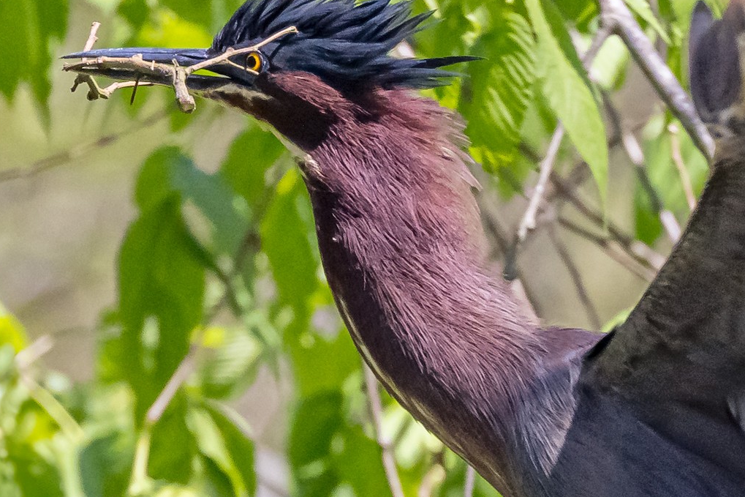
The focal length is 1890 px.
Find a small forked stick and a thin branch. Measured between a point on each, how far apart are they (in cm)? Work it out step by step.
Small forked stick: at (158, 69), depth ~ 76.2 cm
Thin branch: at (548, 164), depth ~ 78.2 cm
Gap across the image ~ 16.4 cm
Depth gap = 78.2 - 76.2 = 2.0 cm
Total distance = sqrt(gap across the image**2 + depth gap**2) = sqrt(16.4**2 + 2.0**2) = 16.5 cm
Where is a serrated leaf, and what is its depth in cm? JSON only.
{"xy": [566, 83], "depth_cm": 71.1}
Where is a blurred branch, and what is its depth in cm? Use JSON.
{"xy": [77, 151], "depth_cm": 94.9}
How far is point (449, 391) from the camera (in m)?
0.74
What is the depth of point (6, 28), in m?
0.84
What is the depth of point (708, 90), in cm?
62.6
